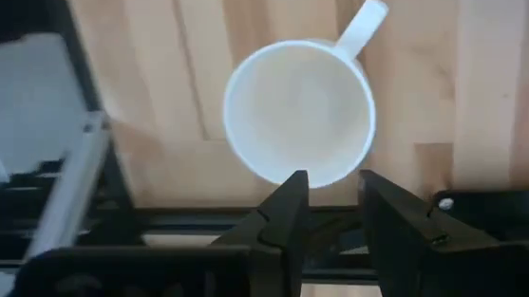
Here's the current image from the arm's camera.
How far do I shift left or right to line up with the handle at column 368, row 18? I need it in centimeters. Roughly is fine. right by 4 cm
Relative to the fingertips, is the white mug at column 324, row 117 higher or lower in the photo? higher
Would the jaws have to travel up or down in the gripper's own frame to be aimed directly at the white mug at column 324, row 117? down
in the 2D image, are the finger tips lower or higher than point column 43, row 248 higher
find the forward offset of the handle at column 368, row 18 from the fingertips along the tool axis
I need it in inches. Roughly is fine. about 6 in
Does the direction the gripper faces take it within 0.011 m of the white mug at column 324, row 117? nope
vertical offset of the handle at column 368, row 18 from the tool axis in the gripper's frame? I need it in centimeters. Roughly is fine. up by 5 cm
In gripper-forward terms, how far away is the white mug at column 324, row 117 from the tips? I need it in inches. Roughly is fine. about 5 in
